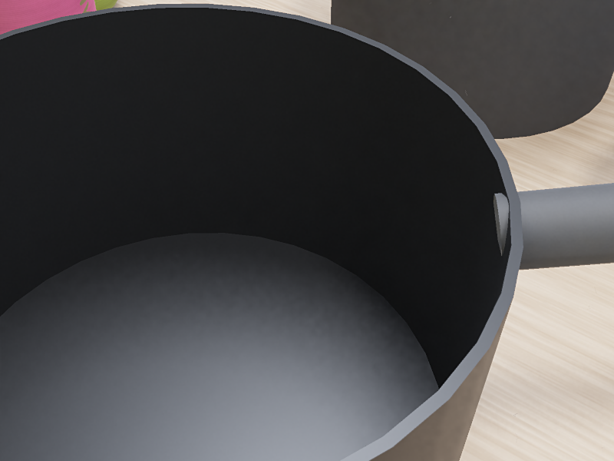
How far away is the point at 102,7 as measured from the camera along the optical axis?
0.48m

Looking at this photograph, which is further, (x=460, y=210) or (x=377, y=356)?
(x=377, y=356)

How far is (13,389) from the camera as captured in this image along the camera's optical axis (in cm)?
30.4

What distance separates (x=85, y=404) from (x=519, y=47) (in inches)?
9.95

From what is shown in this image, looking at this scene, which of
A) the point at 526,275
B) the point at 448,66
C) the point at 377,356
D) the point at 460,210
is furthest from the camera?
the point at 448,66

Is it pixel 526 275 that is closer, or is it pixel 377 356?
pixel 377 356

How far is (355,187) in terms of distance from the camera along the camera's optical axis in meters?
0.32

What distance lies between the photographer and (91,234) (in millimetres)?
346

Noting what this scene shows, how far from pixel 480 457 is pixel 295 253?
119 mm

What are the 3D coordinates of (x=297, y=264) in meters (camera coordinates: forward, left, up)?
(0.351, 0.004, -0.015)

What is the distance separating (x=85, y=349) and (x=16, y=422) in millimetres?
38

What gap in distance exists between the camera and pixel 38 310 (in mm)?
332

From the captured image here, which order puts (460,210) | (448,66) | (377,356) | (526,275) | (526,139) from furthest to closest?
(526,139), (448,66), (526,275), (377,356), (460,210)

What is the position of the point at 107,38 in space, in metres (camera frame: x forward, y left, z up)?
(0.293, 0.073, 0.070)

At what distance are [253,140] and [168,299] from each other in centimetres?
7.6

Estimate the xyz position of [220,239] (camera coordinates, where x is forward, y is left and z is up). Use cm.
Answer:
(36.2, 3.9, -0.4)

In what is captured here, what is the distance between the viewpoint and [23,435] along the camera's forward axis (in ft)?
0.95

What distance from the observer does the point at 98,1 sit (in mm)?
474

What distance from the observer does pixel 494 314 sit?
0.19 meters

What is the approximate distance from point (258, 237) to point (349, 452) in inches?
4.49

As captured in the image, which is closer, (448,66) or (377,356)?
(377,356)

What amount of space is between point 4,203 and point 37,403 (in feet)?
0.25

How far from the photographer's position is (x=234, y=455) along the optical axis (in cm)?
28.5
